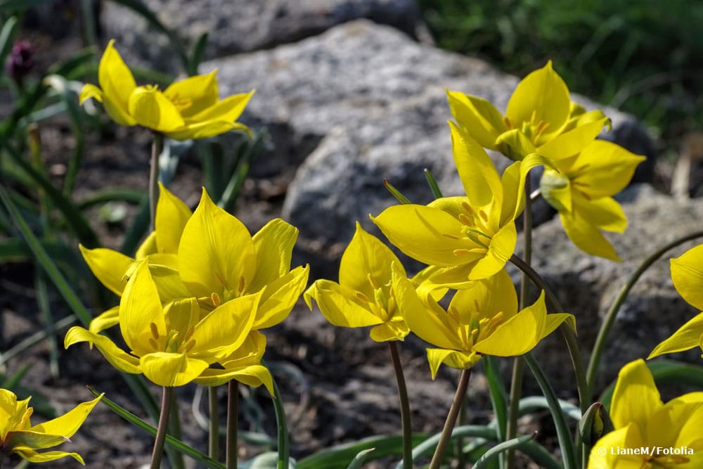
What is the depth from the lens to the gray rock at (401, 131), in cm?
210.8
